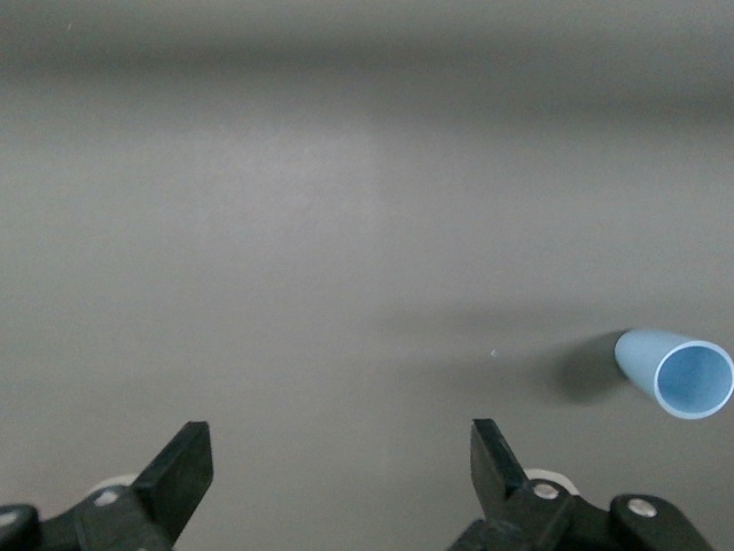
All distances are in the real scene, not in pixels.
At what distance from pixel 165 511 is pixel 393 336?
436mm

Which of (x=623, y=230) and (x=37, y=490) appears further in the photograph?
(x=37, y=490)

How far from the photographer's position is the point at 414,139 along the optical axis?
1.695 ft

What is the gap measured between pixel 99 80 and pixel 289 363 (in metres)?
0.402

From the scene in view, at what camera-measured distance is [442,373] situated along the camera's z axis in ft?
1.806

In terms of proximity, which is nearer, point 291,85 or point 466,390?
point 291,85

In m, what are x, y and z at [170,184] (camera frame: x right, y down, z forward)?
(-0.240, -0.115, 0.529)

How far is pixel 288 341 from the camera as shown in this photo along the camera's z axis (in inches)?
21.66

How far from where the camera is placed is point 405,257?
53.4cm

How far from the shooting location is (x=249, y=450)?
57.0 cm

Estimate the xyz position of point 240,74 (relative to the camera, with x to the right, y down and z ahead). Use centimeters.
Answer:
(-15.1, -23.9, 51.1)

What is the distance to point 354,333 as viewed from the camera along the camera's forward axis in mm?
547

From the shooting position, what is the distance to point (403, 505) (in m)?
0.574

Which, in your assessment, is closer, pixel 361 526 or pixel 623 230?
pixel 623 230

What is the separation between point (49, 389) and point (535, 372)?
24.27 inches

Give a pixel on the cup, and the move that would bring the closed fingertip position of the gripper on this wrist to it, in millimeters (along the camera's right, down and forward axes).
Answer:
(679, 374), offset (361, 45, 336)

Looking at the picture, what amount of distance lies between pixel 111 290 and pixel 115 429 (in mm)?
182

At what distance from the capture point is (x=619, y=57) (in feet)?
1.639
